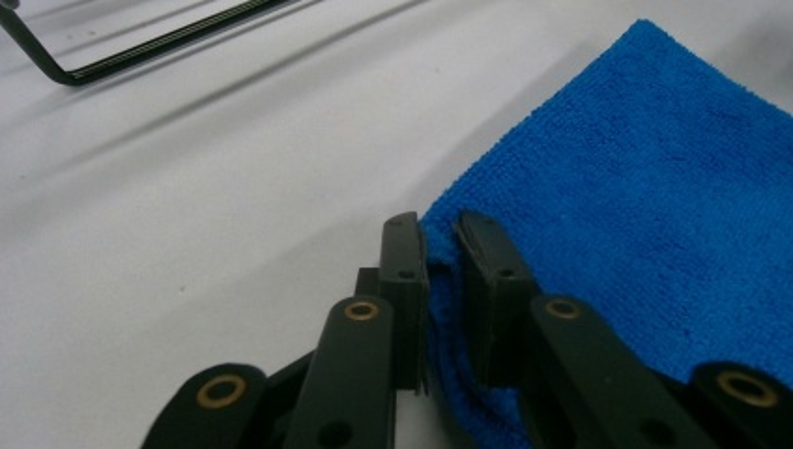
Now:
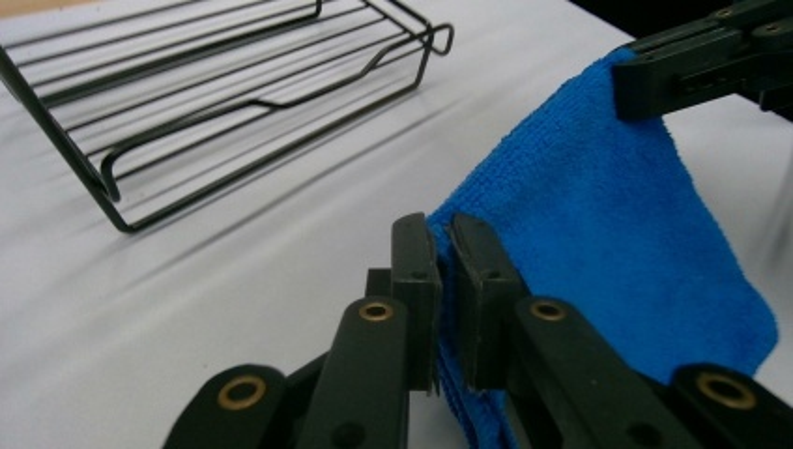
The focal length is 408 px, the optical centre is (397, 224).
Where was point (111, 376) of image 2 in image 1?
[38, 294]
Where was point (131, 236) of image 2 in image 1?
[76, 90]
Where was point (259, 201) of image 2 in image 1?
[264, 55]
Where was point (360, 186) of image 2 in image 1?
[410, 46]
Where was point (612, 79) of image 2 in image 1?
moved
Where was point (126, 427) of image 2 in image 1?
[60, 370]
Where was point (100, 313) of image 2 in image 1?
[23, 199]
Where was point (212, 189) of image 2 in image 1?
[196, 33]
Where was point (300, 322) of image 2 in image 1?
[323, 231]
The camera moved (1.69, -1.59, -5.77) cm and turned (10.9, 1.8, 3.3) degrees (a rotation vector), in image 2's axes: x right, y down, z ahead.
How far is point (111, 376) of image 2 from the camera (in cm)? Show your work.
Match in image 1: (38, 294)
Lens distortion: small
With the camera's turn undone = (38, 294) rotated by (-10.9, -1.8, -3.3) degrees = (-1, 405)
Disparity in x = -1 - 111 = -112 px
Pixels from centre = -1 - 397 = -398 px
Depth = (focal length × move right - pixels from centre × move ahead) / disparity = (408 × 1.69 - (-398) × (-5.77)) / (-112) = (689.52 - 2296.46) / (-112) = -1606.94 / (-112) = 14.3 cm
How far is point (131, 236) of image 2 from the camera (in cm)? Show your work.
Match in image 1: (76, 90)
Lens distortion: small
With the camera's turn undone = (76, 90) rotated by (-10.9, -1.8, -3.3) degrees = (63, 188)
Disparity in x = 63 - 131 = -68 px
Pixels from centre = 63 - 397 = -334 px
Depth = (focal length × move right - pixels from centre × move ahead) / disparity = (408 × 1.69 - (-334) × (-5.77)) / (-68) = (689.52 - 1927.18) / (-68) = -1237.66 / (-68) = 18.2 cm
